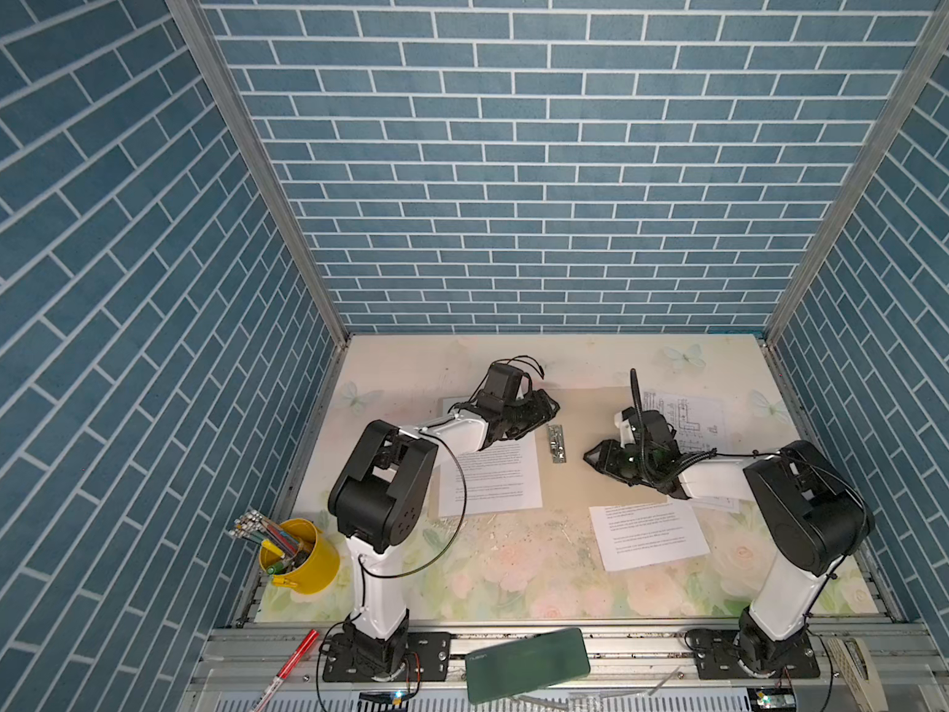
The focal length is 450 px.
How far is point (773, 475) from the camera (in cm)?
52.5
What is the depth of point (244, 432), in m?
0.863
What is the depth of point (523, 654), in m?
0.741
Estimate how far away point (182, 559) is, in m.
0.709
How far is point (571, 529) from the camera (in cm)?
89.6
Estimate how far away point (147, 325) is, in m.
0.647
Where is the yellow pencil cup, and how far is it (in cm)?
(302, 559), 73.9 cm
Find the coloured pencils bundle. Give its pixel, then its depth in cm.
(279, 550), 75.7 cm
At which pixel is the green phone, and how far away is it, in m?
(549, 658), 0.736 m
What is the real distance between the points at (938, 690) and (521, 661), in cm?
67.2
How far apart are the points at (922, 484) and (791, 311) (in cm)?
55.2
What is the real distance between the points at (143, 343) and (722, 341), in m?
1.226
